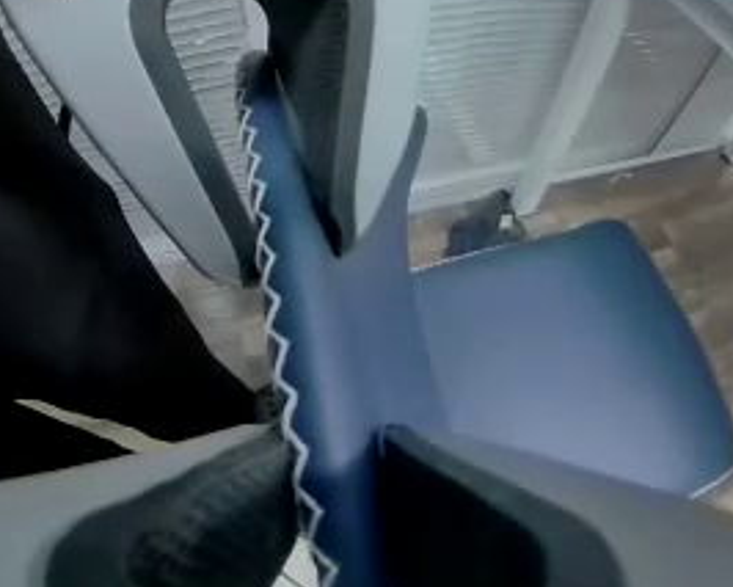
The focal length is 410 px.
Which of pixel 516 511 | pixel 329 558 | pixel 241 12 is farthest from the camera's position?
pixel 241 12

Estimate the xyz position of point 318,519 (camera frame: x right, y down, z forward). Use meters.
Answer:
(-0.010, 0.048, 0.084)

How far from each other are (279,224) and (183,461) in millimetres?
73

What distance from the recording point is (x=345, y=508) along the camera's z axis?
0.280 ft

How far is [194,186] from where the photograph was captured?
110 mm

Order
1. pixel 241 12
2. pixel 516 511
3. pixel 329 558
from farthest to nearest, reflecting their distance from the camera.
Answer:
pixel 241 12 > pixel 329 558 > pixel 516 511

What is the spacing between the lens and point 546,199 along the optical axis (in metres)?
1.155

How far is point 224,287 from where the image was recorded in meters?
1.057

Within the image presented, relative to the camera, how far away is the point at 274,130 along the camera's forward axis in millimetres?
124

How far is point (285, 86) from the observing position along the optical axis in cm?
13.1

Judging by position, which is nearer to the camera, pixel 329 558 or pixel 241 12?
pixel 329 558

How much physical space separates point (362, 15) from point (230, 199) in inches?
2.65

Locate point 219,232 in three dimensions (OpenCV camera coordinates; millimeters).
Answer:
(-44, -17, 117)

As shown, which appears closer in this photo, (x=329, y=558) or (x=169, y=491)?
(x=169, y=491)

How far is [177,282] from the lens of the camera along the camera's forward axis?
1068 mm

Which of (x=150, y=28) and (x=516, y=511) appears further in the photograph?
(x=150, y=28)

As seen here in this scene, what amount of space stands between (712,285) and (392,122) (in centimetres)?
134.7

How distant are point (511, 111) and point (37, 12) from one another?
94.6cm

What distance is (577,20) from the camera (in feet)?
2.136

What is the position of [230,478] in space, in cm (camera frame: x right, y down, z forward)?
(-2.4, 3.4, 7.1)

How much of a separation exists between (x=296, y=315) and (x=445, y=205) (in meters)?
1.091

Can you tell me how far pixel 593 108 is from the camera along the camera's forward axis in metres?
0.917
